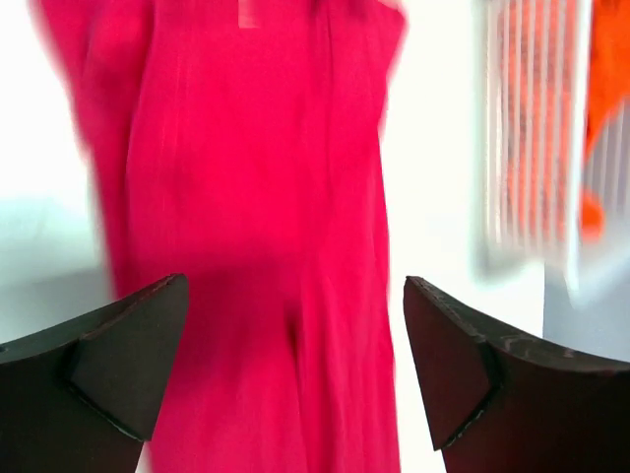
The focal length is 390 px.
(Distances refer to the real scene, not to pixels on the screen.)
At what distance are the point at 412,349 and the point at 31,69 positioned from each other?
0.225 meters

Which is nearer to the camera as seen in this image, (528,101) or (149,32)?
(149,32)

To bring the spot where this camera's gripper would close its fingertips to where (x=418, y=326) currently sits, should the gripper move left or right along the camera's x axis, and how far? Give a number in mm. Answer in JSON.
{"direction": "right", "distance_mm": 42}

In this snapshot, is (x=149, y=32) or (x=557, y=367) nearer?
(x=557, y=367)

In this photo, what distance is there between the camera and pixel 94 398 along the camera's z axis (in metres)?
0.087

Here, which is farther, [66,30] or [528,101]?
[528,101]

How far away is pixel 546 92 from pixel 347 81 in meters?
0.199

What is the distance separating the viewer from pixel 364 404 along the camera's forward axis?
0.359 metres

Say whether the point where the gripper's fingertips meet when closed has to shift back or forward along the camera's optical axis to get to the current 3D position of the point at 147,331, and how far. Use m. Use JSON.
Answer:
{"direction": "back", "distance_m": 0.035}

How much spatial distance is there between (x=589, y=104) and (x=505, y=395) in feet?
1.501

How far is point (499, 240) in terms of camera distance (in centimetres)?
43.7

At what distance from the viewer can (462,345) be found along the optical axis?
0.299 ft

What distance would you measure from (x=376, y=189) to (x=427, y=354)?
0.225 meters

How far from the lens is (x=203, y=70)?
23.2 centimetres

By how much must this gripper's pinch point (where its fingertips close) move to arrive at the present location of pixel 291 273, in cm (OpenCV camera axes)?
(-0.6, 0.8, 13.4)

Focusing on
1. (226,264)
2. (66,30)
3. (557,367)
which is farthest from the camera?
(226,264)

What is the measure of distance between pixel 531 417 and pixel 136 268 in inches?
8.37

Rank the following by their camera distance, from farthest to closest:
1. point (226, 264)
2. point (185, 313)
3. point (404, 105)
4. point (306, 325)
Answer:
1. point (404, 105)
2. point (306, 325)
3. point (226, 264)
4. point (185, 313)

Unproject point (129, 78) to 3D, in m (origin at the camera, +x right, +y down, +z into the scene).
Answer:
(-0.098, -0.089, 0.211)

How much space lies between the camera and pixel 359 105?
1.001 feet

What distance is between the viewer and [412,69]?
35.9 cm

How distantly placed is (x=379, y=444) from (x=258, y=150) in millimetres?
307

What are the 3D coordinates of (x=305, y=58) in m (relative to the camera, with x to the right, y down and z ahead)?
(-0.001, -0.129, 0.273)

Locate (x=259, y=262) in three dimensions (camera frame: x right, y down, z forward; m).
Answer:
(-0.033, 0.015, 0.267)

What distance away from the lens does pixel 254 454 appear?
0.284m

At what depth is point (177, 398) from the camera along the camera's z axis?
0.246 metres

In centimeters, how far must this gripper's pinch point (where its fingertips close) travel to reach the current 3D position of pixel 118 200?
12.7
